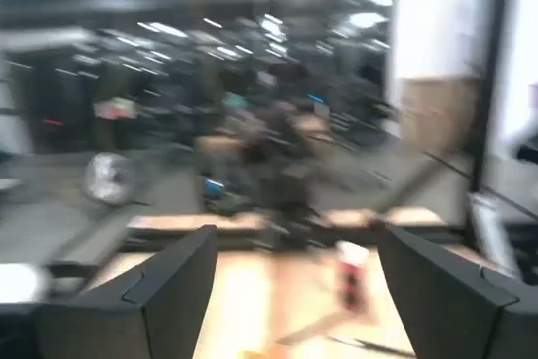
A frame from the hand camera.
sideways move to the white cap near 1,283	left 27.2 cm
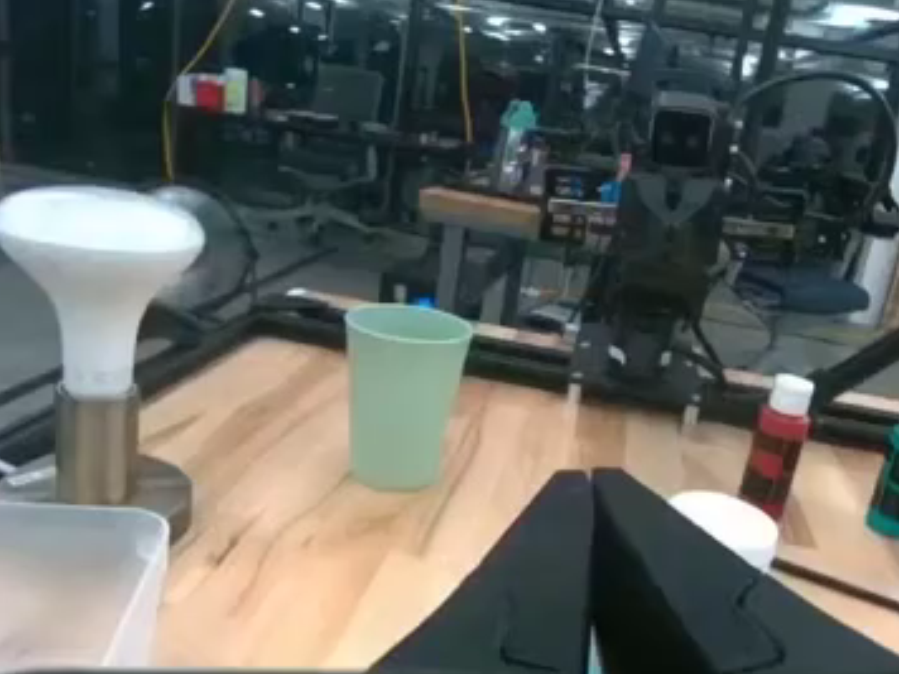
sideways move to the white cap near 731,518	right 4.1 cm
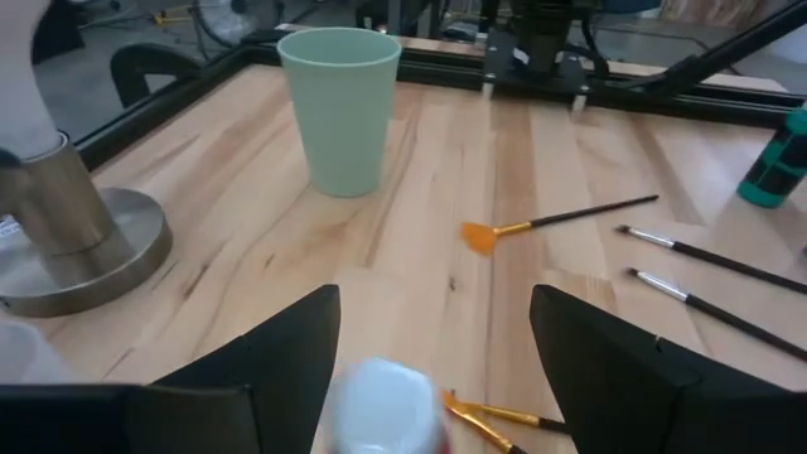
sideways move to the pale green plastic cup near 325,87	left 6.0 cm
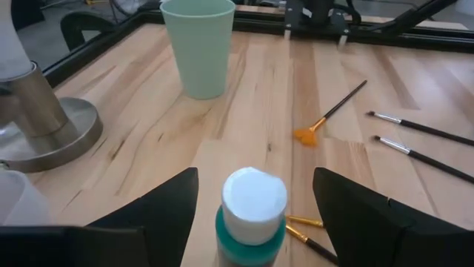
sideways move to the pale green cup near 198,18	left 5.0 cm
